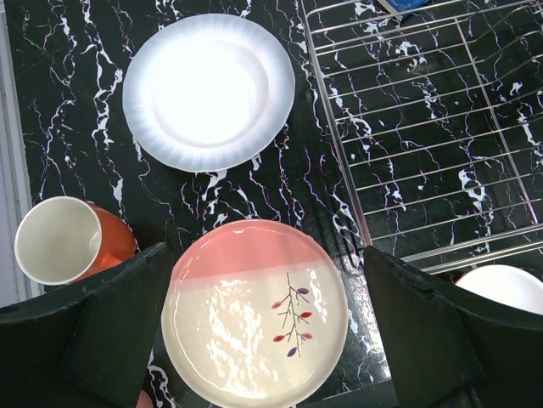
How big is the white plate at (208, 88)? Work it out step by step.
Actual size ≈ 20.9 cm
Edges: (131, 131), (286, 53)
Size in pixels = √((286 − 131)² + (131 − 53)²) = 174 px
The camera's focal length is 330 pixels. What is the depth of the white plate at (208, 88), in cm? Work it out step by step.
Depth = focal length × actual size ÷ size in pixels = 330 × 20.9 ÷ 174 = 39.6 cm
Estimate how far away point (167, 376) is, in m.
0.372
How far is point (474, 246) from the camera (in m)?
0.390
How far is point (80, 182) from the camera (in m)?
0.420
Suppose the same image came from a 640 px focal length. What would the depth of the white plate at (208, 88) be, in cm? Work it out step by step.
Depth = focal length × actual size ÷ size in pixels = 640 × 20.9 ÷ 174 = 76.9 cm
